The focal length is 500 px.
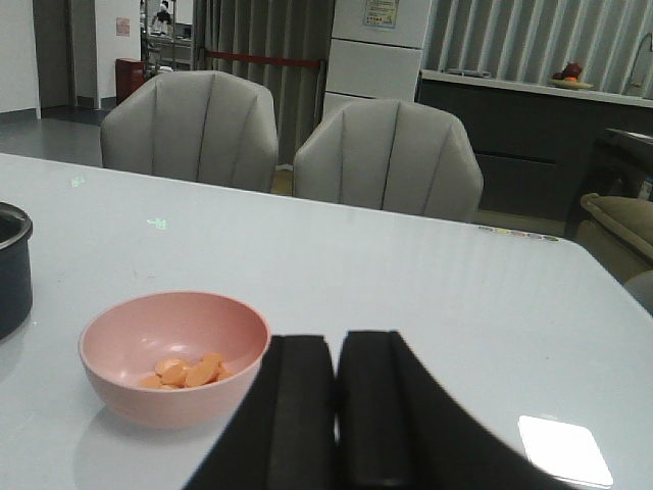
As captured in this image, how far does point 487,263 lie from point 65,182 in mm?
700

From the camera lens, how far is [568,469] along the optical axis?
0.371m

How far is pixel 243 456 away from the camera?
76 millimetres

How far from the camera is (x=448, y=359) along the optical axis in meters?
0.487

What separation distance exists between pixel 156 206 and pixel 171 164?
0.653m

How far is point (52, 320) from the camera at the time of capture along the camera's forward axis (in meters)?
0.470

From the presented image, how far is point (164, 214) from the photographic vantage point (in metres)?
0.768

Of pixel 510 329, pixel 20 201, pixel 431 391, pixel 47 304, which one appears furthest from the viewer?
pixel 20 201

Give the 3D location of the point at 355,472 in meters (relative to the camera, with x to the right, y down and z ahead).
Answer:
(0.005, 0.038, 0.080)

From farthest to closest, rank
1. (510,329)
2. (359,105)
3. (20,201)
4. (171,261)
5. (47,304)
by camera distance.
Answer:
(359,105) → (20,201) → (171,261) → (510,329) → (47,304)

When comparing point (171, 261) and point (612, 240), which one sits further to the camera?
point (612, 240)

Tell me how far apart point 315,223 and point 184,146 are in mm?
743

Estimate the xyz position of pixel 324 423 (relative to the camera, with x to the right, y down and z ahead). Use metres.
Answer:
(0.000, 0.033, 0.088)

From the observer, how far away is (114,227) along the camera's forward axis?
69.9 centimetres

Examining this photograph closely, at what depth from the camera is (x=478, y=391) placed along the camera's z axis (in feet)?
1.462

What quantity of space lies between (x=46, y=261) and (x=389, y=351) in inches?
22.70

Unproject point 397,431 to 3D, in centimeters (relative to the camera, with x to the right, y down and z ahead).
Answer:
(1.3, 3.4, 8.7)

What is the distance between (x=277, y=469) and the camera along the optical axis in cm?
7.7

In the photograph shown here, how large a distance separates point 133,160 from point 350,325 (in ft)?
3.410

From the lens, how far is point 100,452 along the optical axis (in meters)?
0.335

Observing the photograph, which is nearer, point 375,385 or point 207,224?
point 375,385

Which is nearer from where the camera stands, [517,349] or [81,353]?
[81,353]

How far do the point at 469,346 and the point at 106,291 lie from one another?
1.254 ft
